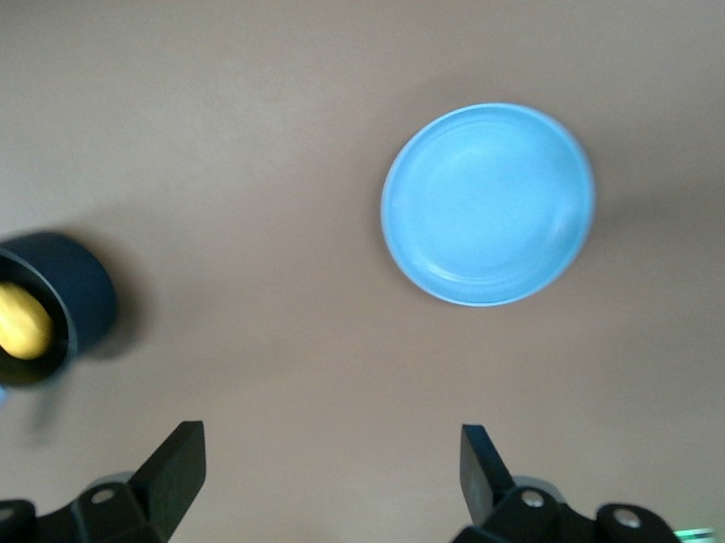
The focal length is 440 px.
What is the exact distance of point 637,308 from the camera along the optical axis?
465mm

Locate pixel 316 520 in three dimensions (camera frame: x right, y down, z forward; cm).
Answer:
(-6.9, 35.1, 61.6)

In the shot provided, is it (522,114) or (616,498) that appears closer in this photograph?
(522,114)

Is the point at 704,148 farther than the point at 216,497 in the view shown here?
No

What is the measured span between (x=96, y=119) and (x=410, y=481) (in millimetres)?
571

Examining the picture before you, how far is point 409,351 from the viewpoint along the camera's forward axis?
1.684 feet

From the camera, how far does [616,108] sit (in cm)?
40.6

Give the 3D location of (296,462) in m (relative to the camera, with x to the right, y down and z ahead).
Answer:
(-0.093, 0.254, 0.586)

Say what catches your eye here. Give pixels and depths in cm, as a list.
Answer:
- pot [79,296]: 47.3 cm

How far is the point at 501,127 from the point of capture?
1.376 ft

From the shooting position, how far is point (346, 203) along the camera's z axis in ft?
1.525

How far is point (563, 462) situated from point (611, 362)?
0.479 ft

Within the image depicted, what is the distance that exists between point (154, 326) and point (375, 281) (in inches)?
11.18

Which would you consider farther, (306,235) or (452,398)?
(452,398)

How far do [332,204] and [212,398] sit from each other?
305 millimetres

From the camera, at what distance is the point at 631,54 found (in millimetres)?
391

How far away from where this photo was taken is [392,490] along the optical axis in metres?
0.583

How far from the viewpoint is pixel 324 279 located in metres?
0.496
